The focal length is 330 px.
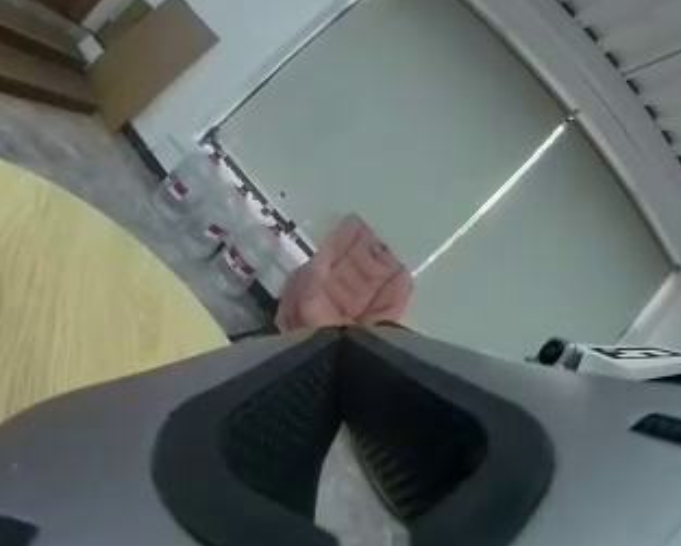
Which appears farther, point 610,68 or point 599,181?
point 599,181

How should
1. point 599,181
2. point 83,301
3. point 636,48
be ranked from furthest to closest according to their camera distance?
1. point 599,181
2. point 636,48
3. point 83,301

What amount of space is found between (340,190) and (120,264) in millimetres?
1782

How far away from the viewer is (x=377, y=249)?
2.039 metres

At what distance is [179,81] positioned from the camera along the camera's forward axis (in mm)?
1752

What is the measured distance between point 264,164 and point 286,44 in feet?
2.616

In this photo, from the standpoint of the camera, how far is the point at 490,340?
2.319 meters

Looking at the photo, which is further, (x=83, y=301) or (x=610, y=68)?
(x=610, y=68)

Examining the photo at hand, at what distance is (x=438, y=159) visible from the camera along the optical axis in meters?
1.999

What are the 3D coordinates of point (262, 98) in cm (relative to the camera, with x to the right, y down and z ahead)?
(-53.3, -112.3, 192.0)

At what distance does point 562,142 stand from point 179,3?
2886 mm

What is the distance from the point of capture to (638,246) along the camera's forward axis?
2.128m

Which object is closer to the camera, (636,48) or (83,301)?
(83,301)

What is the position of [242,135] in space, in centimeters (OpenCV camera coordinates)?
(-66.1, -87.9, 198.9)

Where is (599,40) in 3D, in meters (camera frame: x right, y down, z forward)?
(1.704, -1.349, 1.404)

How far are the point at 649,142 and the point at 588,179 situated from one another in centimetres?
50.9

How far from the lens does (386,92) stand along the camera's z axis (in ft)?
6.180

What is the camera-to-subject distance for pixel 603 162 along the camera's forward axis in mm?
1948

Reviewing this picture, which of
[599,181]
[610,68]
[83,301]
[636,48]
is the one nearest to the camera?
[83,301]

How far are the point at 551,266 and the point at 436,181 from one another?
106.4 cm

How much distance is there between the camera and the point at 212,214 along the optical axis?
5.809 ft

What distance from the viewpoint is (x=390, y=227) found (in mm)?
2128

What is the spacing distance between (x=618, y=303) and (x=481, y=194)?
60.16 inches
